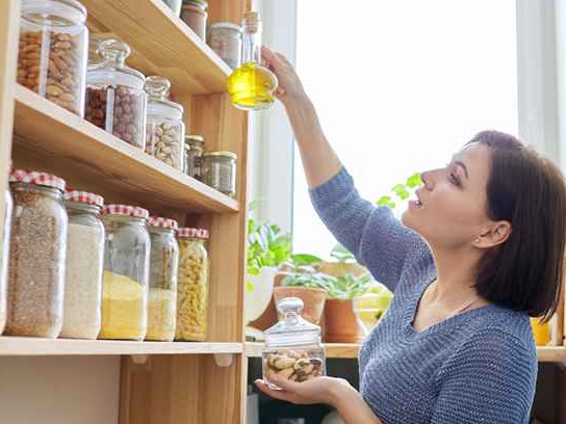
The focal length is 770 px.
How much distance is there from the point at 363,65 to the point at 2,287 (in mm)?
1709

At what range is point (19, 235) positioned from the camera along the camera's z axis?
0.91 meters

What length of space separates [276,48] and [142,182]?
47.1 inches

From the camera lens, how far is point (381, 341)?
1.37 m

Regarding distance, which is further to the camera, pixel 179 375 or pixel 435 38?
pixel 435 38

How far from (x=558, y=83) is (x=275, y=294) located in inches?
37.7

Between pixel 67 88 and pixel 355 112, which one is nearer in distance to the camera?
pixel 67 88

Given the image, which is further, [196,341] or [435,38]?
[435,38]

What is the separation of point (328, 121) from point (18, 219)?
155cm

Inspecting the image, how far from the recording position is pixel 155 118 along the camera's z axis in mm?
1281

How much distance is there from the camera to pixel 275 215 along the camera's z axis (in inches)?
91.7

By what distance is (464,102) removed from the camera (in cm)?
226

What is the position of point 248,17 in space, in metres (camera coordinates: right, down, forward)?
(-0.06, -0.34, 1.34)

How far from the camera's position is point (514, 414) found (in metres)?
1.10

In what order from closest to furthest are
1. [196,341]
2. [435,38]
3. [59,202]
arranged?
1. [59,202]
2. [196,341]
3. [435,38]

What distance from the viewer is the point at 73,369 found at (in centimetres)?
139

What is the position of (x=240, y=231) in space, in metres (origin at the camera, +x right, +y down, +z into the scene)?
(-0.08, 0.04, 1.52)

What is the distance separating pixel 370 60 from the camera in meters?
2.37

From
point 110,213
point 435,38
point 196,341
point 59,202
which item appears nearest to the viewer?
point 59,202

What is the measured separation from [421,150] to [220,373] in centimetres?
106

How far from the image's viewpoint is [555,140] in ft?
6.97

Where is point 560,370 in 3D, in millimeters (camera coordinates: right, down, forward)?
(690, 395, 1894)

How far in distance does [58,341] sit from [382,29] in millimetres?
1723
